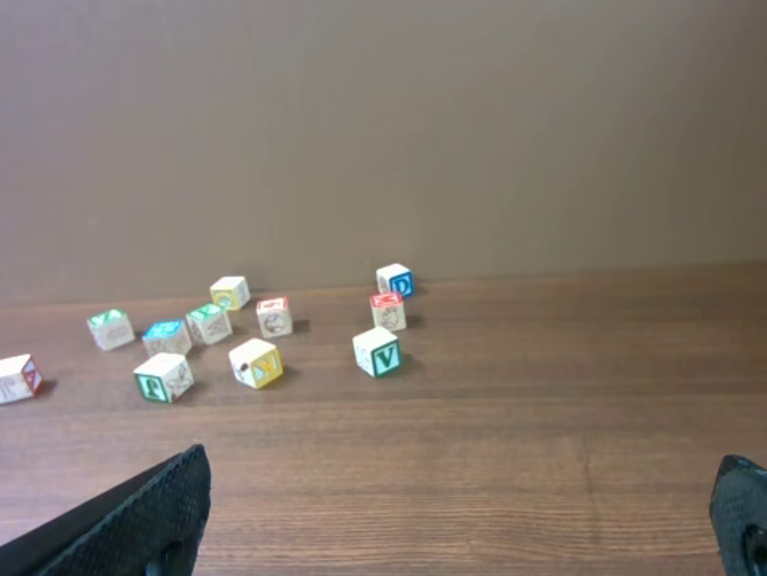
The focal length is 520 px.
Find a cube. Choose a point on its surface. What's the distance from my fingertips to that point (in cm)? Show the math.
Where the fingertips would meet: pixel (460, 479), depth ~ 9.5 cm
Cube: pixel (10, 378), depth ~ 45.4 cm
Ahead = object depth - fingertip depth = 45.4 - 9.5 = 35.9 cm
Right of the fingertips ~ -39.7 cm
Down from the fingertips ~ 4.5 cm
Total distance = sqrt(ahead**2 + right**2 + down**2) = sqrt(35.9**2 + (-39.7)**2 + 4.5**2) = 53.7 cm
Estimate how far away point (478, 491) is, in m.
0.330
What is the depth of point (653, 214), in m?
0.584
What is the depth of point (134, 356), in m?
0.519
